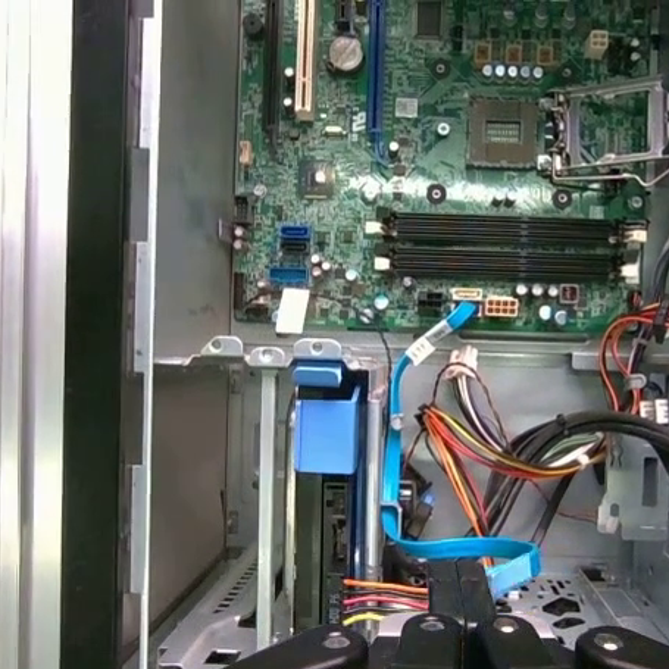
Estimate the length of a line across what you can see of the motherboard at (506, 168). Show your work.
True span ~ 24.5 cm
Edge pixels: (237, 168), (660, 168)
Span in pixels = 660 - 237 = 423 px
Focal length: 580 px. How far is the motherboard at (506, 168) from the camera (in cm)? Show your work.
Distance from the camera = focal length * true span / span in pixels = 580 * 24.5 / 423 = 33.6 cm
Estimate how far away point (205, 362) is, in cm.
22.3
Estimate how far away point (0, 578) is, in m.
0.367
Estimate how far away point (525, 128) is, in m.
0.341
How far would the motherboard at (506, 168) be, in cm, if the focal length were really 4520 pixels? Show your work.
Distance from the camera = focal length * true span / span in pixels = 4520 * 24.5 / 423 = 261.8 cm
